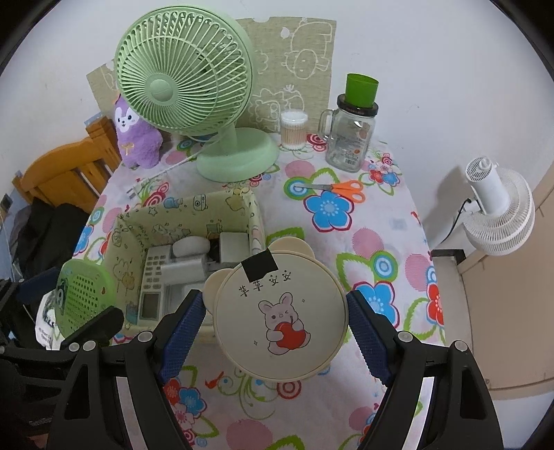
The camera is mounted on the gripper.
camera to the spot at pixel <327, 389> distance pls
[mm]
roughly 207 mm
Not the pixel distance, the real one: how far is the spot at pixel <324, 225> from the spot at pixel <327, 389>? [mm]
roughly 237 mm
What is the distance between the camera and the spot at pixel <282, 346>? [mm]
roughly 100 mm
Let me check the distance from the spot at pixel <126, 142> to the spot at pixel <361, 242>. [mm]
roughly 525 mm
